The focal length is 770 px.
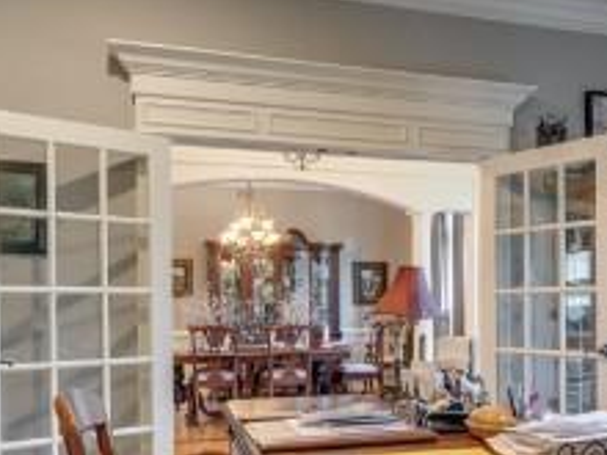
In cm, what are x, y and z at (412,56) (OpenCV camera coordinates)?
(60, -90, 416)

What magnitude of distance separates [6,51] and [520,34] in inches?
102

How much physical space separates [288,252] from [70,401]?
8254 mm

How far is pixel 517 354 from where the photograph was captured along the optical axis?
402 cm

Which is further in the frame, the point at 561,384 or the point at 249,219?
the point at 249,219

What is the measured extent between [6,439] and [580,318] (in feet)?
8.85

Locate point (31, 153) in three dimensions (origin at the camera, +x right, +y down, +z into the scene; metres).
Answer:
(-1.14, -0.30, 3.60)

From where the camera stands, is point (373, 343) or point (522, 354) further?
point (373, 343)

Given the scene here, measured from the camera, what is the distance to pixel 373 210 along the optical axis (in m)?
10.8

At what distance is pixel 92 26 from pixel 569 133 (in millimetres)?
2553

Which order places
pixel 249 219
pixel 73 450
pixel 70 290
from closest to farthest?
1. pixel 73 450
2. pixel 70 290
3. pixel 249 219

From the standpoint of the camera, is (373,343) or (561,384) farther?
(373,343)

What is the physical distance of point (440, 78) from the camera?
408 centimetres

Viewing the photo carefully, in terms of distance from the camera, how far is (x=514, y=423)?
5.90 feet

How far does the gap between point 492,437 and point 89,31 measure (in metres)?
2.92

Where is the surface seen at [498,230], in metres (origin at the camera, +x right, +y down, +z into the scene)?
(1.09, 0.02, 4.16)

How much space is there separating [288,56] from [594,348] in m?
2.11

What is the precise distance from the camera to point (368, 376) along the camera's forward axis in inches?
322

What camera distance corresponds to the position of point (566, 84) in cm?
435

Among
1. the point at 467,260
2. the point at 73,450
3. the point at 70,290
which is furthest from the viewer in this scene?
the point at 467,260

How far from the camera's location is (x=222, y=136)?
12.7 feet

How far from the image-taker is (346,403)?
2.40 metres

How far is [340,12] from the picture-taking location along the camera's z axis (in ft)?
13.5
